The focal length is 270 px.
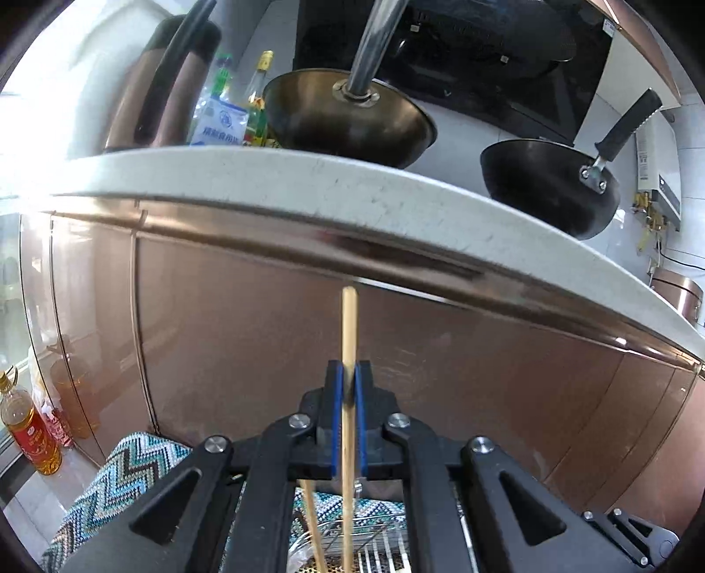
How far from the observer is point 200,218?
0.622 ft

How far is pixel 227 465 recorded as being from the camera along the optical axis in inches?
2.40

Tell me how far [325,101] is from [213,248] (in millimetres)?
272

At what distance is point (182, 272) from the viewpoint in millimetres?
204

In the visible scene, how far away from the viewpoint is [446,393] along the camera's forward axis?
215 mm

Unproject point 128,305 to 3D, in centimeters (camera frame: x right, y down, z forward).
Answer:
(-23.9, 0.9, 22.1)

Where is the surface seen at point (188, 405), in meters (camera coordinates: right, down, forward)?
(-0.181, 0.123, 0.248)

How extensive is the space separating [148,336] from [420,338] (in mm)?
270

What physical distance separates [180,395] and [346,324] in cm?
24.1

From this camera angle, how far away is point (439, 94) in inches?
22.67

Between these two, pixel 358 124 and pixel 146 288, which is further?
pixel 358 124

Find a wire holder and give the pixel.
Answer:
(375,536)

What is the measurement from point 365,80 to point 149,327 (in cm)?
37.7

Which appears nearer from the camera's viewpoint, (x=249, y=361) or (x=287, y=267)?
(x=287, y=267)

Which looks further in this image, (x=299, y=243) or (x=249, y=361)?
(x=249, y=361)

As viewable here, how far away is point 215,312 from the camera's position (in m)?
0.211

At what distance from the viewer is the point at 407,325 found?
0.656 ft

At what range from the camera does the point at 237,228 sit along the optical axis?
0.622 ft
